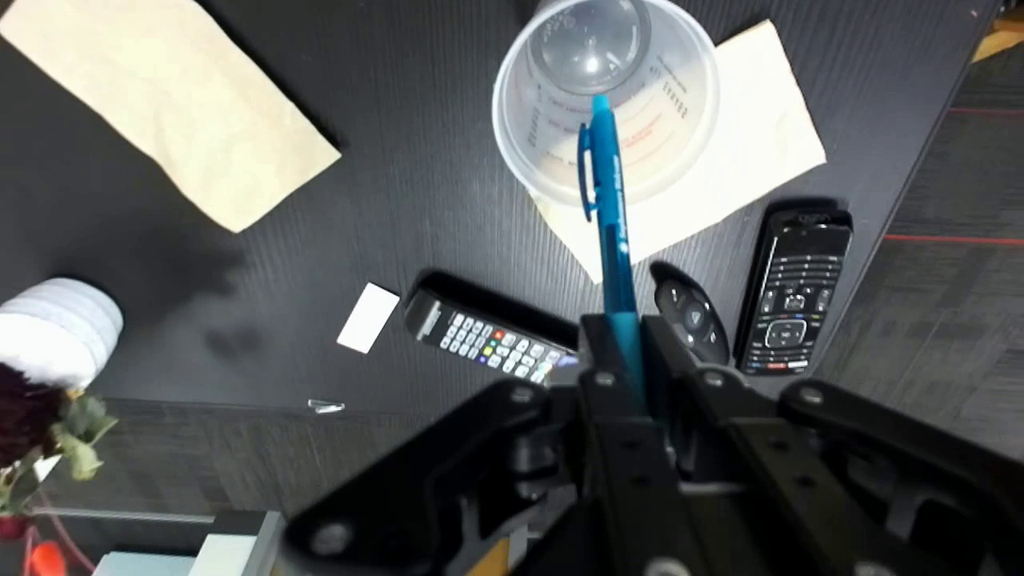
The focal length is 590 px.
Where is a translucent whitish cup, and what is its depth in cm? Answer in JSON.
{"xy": [662, 94], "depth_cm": 29.5}
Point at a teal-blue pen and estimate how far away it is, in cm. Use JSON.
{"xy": [598, 137], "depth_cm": 19.7}
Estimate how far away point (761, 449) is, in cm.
9.6
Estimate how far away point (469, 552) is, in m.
0.104
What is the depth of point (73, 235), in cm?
41.4
